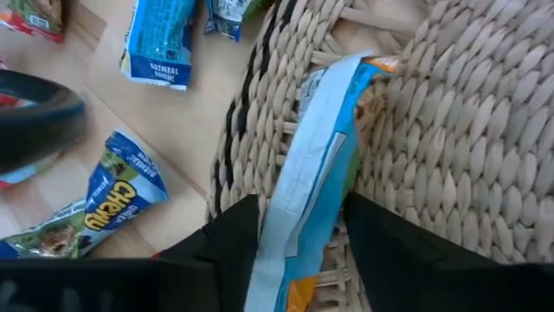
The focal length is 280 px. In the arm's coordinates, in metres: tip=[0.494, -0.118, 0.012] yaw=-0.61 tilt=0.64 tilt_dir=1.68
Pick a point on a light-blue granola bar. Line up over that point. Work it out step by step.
Light-blue granola bar: at (320, 147)
Spot straight below the gripper: (305, 207)
Error right in the picture ≈ 0.014 m
Error up in the picture ≈ 0.020 m
Picture right, in the arm's axes = (cos(yaw), sin(yaw)) = (cos(-0.61), sin(-0.61)) = (0.820, -0.573)
Picture up, in the arm's axes = (-sin(yaw), cos(yaw)) = (0.573, 0.820)
Move = error right × picture right + error up × picture up = 0.014 × (0.820, -0.573) + 0.020 × (0.573, 0.820) = (0.023, 0.008) m
New position = tip + move = (0.494, -0.118) + (0.023, 0.008) = (0.517, -0.110) m
Length of the move = √(0.023² + 0.008²) = 0.024 m
Already lined up (within 0.02 m)? 0.024 ≥ 0.02, so no
